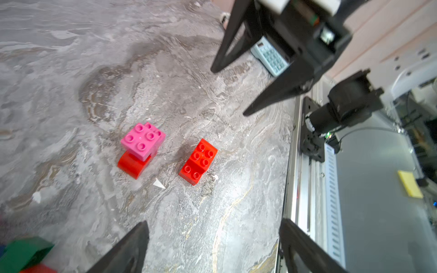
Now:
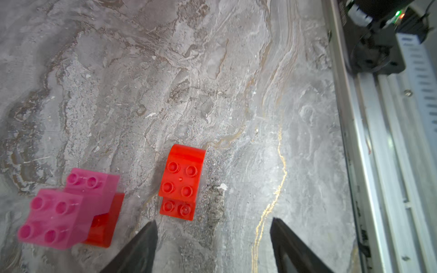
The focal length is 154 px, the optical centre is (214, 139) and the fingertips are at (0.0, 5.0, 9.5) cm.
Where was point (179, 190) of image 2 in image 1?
[201, 161]
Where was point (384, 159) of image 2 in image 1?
[303, 203]
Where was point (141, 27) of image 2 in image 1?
[197, 68]
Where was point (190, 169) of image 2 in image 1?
[210, 152]
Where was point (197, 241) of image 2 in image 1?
[191, 200]
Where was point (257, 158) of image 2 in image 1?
[239, 170]
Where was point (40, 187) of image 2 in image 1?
[103, 123]
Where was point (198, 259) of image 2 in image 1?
[188, 211]
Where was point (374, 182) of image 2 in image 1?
[295, 214]
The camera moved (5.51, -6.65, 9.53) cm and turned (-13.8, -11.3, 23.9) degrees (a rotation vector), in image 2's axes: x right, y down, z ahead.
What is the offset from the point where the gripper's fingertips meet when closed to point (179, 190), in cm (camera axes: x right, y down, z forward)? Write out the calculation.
Same point in image 1: (201, 161)
Lens distortion: small
Corrected for the turn = (201, 161) rotated by (13.8, 11.3, -23.9) degrees = (233, 122)
Parallax in y = 122 − 190 = -68 px
Pixels from centre = 122 − 139 = -17 px
Depth = (focal length × move down − pixels from centre × move ahead) / parallax = (154 × (-6.65) − (-17) × 9.53) / (-68) = (-1024.1 − (-162.01)) / (-68) = -862.09 / (-68) = 12.7 cm
Right of the camera ≈ -2.8 cm
Down from the camera ≈ 4.0 cm
Offset = (right, down, depth) − fingertips = (-2.8, 4.0, 12.7) − (0.0, 5.0, 9.5) = (-2.8, -1.0, 3.2) cm
Between the fingers? no
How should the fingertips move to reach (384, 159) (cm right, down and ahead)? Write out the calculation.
Same point in image 1: (303, 203)
Lens distortion: small, but non-square pixels can throw off triangulation
Estimated depth ≈ 18.2 cm
Right of the camera ≈ 20.3 cm
Down from the camera ≈ 2.2 cm
Offset = (right, down, depth) − fingertips = (20.3, 2.2, 18.2) − (0.0, 5.0, 9.5) = (20.3, -2.8, 8.7) cm
Between the fingers? no
